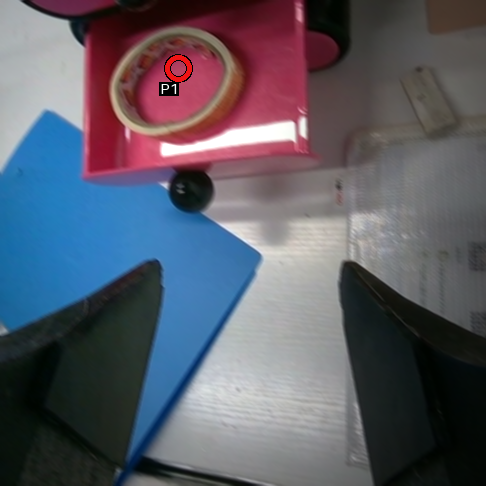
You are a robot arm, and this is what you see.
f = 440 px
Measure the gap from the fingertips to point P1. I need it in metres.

0.226

